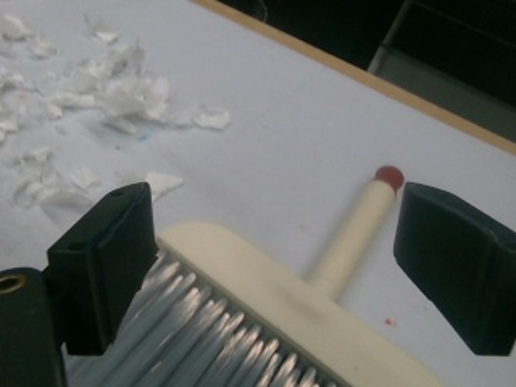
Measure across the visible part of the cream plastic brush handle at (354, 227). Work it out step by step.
Actual span ≈ 2.1 cm
Endpoints: (344, 221), (371, 239)
Span in the image = √((371 − 344)² + (239 − 221)²) = 32 px
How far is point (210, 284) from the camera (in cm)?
18.4
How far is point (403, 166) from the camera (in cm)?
31.5
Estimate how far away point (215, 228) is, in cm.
21.1
